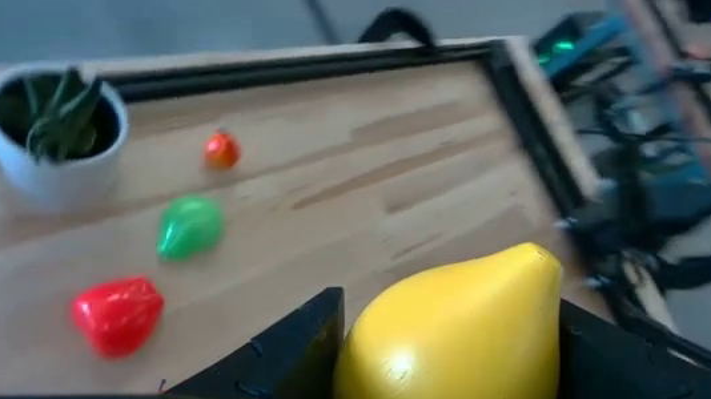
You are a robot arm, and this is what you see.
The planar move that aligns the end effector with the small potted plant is 22.2 cm to the left and 2.9 cm up.
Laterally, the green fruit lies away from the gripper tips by 18.0 cm to the left.
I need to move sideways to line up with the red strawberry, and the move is 20.5 cm to the left.
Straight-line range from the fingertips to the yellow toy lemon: 3.3 cm.
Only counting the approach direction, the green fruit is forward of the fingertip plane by 24.2 cm.
